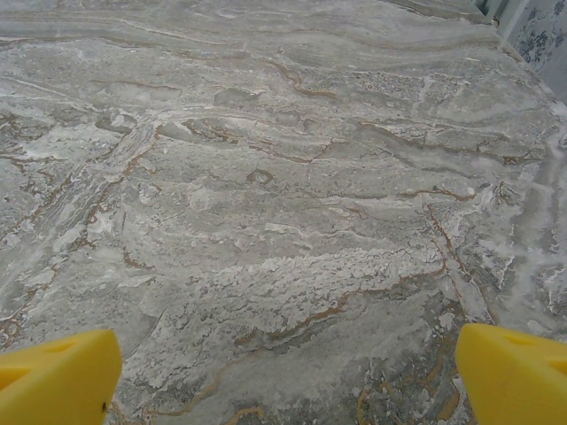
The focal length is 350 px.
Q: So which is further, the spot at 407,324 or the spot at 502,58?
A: the spot at 502,58
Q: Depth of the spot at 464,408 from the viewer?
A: about 134 mm
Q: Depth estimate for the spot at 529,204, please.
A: about 199 mm
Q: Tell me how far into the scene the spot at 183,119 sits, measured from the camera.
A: about 229 mm
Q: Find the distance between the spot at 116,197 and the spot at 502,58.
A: about 326 mm
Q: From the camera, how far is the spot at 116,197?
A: about 188 mm
